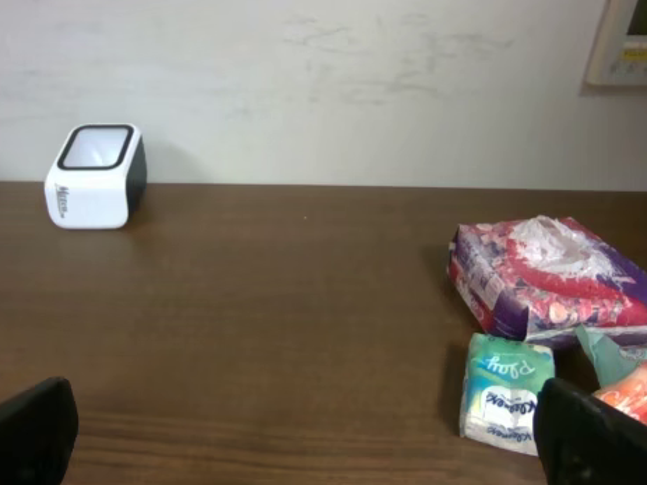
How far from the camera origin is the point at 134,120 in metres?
0.577

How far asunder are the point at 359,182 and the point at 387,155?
0.052 metres

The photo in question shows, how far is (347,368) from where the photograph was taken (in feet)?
1.102

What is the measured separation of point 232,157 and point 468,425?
17.67 inches

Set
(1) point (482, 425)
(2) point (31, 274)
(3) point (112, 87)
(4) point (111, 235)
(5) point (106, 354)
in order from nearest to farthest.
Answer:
(1) point (482, 425), (5) point (106, 354), (2) point (31, 274), (4) point (111, 235), (3) point (112, 87)

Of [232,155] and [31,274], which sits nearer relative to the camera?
[31,274]

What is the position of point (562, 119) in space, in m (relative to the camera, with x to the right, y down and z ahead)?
(0.299, -0.155, 0.580)

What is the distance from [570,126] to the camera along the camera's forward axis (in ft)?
1.922

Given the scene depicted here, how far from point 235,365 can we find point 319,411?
73mm

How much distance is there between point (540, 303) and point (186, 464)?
25.4 cm

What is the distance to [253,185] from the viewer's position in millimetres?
622

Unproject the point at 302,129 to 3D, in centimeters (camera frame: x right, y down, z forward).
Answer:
(-2.8, -14.6, 58.5)

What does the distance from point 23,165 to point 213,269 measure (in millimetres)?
377

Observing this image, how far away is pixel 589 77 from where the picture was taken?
55.1 cm

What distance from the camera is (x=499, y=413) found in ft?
0.887

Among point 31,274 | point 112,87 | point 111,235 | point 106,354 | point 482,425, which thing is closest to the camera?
point 482,425

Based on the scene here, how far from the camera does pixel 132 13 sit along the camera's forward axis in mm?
513

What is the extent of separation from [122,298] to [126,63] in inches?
12.35

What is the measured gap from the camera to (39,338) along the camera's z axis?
1.136 ft

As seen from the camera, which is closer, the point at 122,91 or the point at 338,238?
the point at 338,238

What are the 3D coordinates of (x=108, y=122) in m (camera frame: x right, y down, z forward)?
(-0.283, -0.158, 0.577)

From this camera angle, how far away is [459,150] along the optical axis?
1.971 feet

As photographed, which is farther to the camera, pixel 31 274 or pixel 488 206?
pixel 488 206
